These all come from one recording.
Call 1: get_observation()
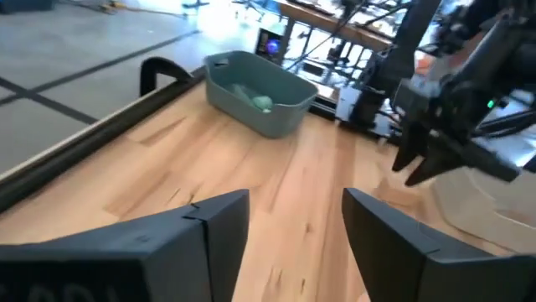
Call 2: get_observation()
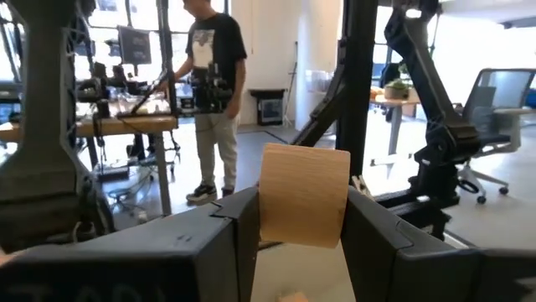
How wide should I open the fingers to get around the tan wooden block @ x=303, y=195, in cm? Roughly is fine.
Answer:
The tan wooden block @ x=303, y=195: about 3 cm.
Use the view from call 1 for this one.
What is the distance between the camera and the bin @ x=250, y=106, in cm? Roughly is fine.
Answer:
47 cm from the camera.
